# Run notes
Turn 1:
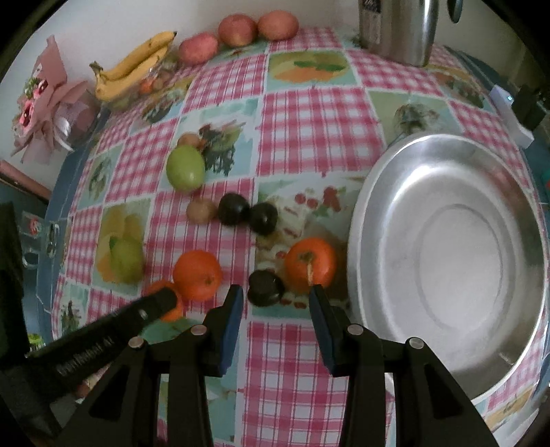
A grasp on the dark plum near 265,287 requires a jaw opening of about 2.6 centimeters.
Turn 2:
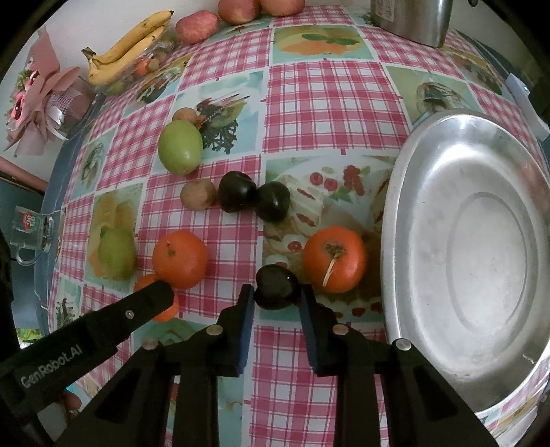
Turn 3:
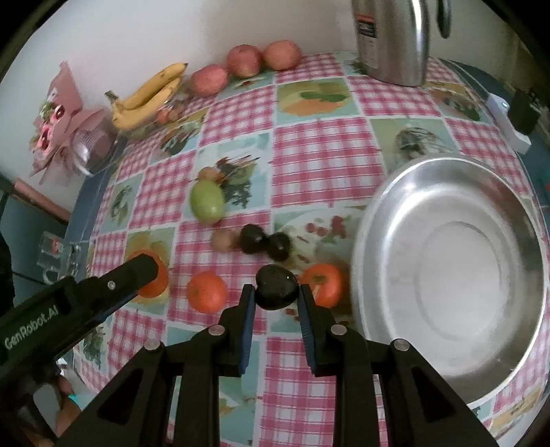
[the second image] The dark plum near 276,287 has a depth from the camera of 11.4 centimeters.
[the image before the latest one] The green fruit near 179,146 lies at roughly 13.9 centimeters from the camera.
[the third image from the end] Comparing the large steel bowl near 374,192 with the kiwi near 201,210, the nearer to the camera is the large steel bowl.
